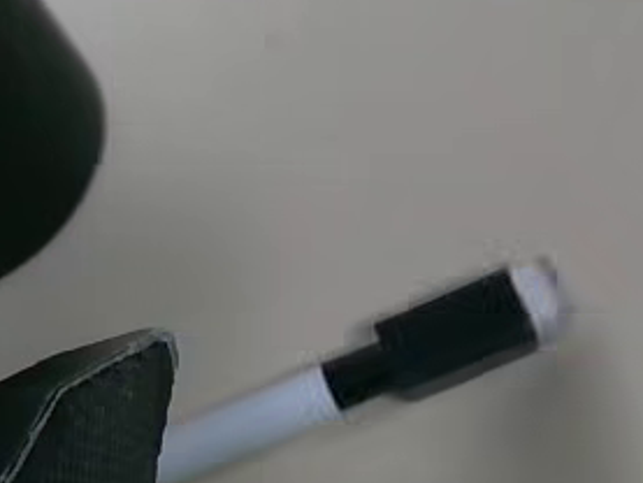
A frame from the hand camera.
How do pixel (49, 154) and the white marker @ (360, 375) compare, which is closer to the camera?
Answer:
The white marker @ (360, 375)
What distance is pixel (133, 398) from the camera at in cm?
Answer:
9.0 centimeters
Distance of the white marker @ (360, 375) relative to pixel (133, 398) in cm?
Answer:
5.8 centimeters
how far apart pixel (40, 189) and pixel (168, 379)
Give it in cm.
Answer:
8.0 centimeters
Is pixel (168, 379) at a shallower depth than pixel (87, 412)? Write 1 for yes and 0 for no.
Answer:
0
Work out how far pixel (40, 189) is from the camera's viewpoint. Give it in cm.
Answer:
17.0 centimeters
